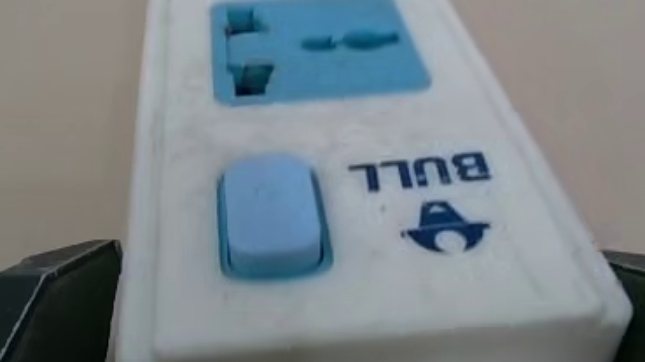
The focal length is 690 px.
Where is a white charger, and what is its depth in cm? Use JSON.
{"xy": [366, 275], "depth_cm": 7.8}
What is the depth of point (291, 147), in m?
0.095
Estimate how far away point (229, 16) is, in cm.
12.4
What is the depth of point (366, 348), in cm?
7.4
